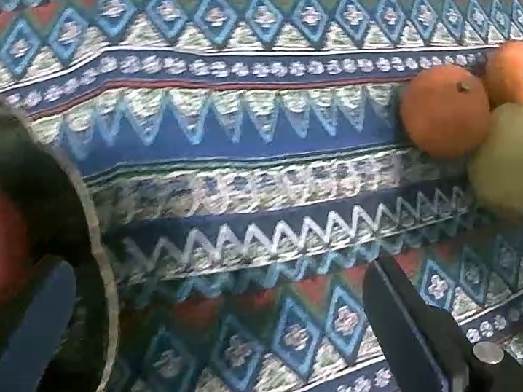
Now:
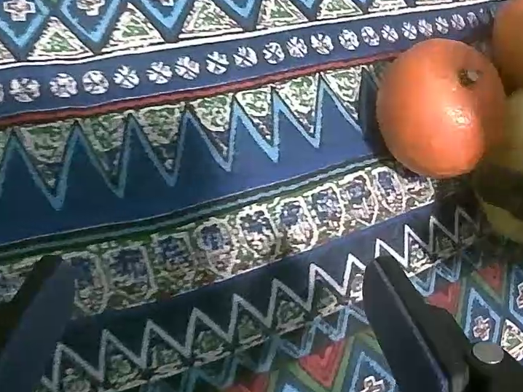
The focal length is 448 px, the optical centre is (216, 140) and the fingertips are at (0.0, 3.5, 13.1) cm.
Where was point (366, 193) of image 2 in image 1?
[391, 165]
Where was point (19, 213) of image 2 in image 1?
[167, 143]
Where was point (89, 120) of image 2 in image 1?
[216, 92]
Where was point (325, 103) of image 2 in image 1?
[366, 104]
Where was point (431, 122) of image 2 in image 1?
[440, 118]
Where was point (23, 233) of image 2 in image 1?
[170, 156]
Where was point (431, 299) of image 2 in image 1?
[436, 245]
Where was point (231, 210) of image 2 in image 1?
[304, 162]
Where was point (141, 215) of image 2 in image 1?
[248, 156]
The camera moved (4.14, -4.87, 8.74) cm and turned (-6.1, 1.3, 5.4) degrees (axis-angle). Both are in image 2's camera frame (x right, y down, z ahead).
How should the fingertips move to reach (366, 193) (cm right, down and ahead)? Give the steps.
In image 1: (391, 165)
Lens distortion: small
Corrected for the turn = (391, 165) rotated by (6.1, -1.3, -5.4) degrees = (379, 101)
Disparity in y = 101 - 193 = -92 px
Pixels from centre = 101 - 140 = -39 px
Depth = (focal length * move down - pixels from centre * move ahead) / disparity = (448 * (-4.87) - (-39) * 8.74) / (-92) = (-2181.76 - (-340.86)) / (-92) = -1840.9 / (-92) = 20.0 cm
Right of the camera: about 7.0 cm
Down from the camera: about 2.5 cm
From the fingertips = (right, down, depth) - fingertips = (7.0, 2.5, 20.0) - (0.0, 3.5, 13.1) = (7.0, -1.0, 6.9) cm
Would closing now pinch that exact spot? no
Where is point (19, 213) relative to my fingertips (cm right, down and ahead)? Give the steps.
In image 1: (167, 143)
Lens distortion: too large to triangulate
Depth: about 15.3 cm
Right of the camera: about -7.3 cm
Down from the camera: about 2.7 cm
From the fingertips = (right, down, depth) - fingertips = (-7.3, 2.7, 15.3) - (0.0, 3.5, 13.1) = (-7.3, -0.8, 2.2) cm
Would closing now pinch that exact spot? no
